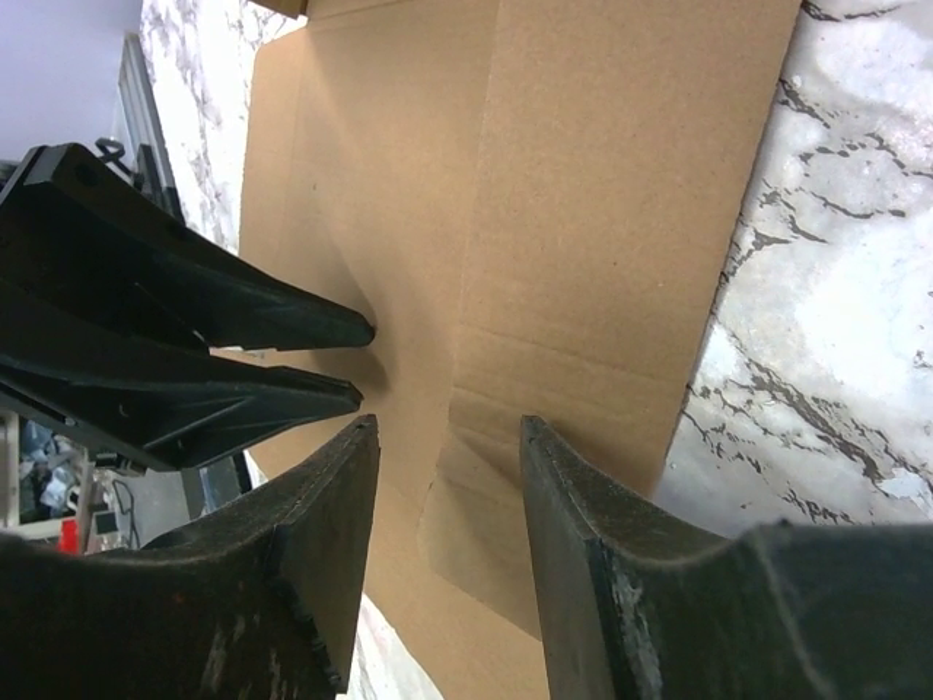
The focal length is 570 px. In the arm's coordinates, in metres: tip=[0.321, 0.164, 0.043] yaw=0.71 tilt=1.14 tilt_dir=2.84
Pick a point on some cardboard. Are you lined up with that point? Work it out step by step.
Cardboard: pixel (627, 108)
Going straight down, the gripper lands at: (534, 418)
Error right in the image ≈ 0.036 m
Error up in the image ≈ 0.080 m
Image right, in the arm's axes = (cos(yaw), sin(yaw)) = (cos(0.71), sin(0.71)) = (0.758, 0.652)
Image up, in the arm's axes = (-sin(yaw), cos(yaw)) = (-0.652, 0.758)
Move = error right × image right + error up × image up = 0.036 × (0.758, 0.652) + 0.080 × (-0.652, 0.758) = (-0.025, 0.084) m
New position = tip + move = (0.321, 0.164) + (-0.025, 0.084) = (0.296, 0.248) m
Length of the move = √((-0.025)² + 0.084²) = 0.088 m
Lined up (within 0.02 m)? 0.088 ≥ 0.02, so no
